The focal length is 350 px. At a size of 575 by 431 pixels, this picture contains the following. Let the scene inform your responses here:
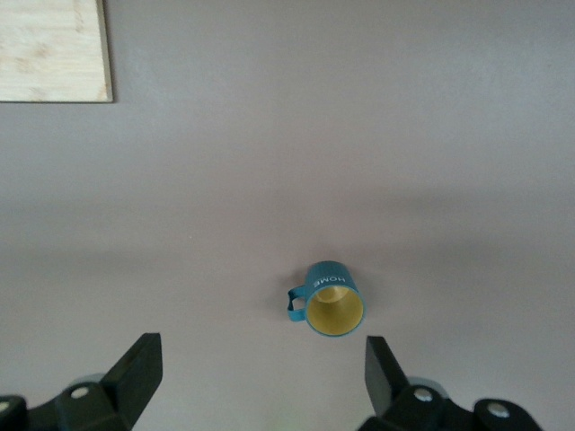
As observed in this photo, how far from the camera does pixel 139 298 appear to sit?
22.74 inches

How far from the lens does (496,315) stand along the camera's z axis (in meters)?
0.58

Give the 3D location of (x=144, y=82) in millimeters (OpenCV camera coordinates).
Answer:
(-208, -192, 492)

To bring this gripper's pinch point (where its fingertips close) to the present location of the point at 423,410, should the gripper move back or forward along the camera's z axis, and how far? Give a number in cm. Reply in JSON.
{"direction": "back", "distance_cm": 6.7}

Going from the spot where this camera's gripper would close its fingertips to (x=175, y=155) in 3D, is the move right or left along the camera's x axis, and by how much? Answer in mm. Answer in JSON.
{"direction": "left", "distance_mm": 160}

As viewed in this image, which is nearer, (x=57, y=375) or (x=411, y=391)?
(x=411, y=391)

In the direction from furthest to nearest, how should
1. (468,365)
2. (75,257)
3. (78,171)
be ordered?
(468,365), (75,257), (78,171)

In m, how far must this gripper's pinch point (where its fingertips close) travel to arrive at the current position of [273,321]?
0.44

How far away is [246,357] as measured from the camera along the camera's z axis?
23.83 inches

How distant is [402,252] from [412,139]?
0.18 metres

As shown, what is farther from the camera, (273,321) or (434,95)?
(273,321)

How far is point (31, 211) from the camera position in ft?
1.77

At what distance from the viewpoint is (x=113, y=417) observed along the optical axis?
97mm

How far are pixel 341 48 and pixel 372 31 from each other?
0.05 m

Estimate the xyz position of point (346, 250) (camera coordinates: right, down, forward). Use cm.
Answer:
(9.0, 5.3, 55.5)

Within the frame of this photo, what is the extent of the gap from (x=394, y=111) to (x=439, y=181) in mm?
127

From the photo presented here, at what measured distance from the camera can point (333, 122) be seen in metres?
0.51

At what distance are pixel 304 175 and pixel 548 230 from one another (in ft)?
1.30

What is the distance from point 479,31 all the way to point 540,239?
32.9 centimetres

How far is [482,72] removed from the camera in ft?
1.59

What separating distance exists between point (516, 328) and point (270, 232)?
44.9cm

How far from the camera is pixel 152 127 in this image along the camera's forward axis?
1.669ft

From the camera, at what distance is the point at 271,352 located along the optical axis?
60.3 centimetres

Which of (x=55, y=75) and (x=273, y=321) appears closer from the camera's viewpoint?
(x=55, y=75)

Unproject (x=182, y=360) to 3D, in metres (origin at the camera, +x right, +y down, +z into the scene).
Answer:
(-0.188, 0.252, 0.607)

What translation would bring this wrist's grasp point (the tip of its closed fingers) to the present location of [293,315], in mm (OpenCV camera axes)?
(16, 82, 334)

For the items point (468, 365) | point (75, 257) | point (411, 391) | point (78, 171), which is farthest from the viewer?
point (468, 365)
